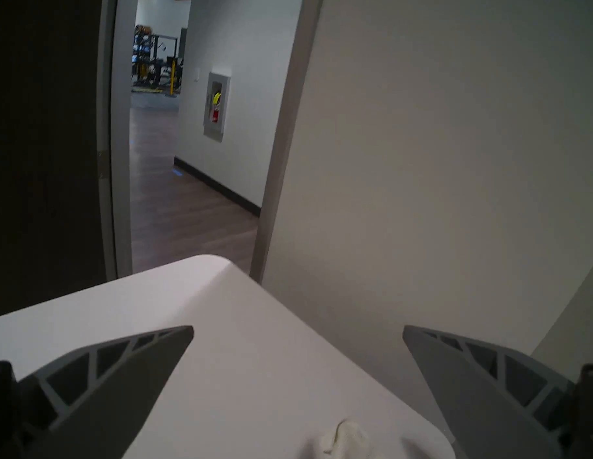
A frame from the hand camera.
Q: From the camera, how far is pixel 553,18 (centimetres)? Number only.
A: 25.1
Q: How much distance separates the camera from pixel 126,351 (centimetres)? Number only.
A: 7.9
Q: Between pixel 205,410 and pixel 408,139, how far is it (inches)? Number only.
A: 15.2
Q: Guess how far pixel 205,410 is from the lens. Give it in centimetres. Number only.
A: 30.2
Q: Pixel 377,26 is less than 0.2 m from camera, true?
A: No
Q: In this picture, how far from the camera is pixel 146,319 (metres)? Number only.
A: 0.389
